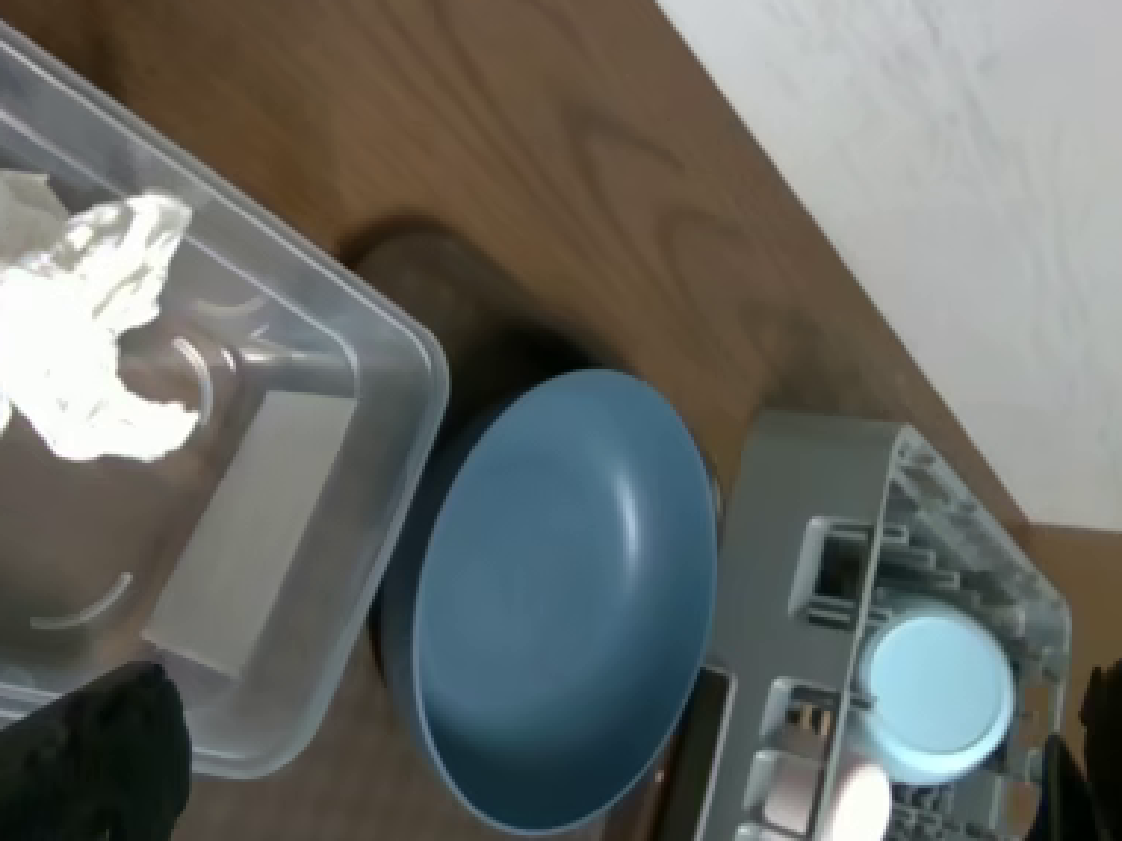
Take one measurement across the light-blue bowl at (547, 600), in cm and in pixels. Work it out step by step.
Actual span ≈ 19.8 cm
Edge pixels: (479, 815), (625, 375)
Apparent span = √((625 − 479)² + (815 − 375)²) = 464 px
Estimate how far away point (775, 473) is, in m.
0.600
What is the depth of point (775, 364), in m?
0.660
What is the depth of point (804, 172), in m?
0.651
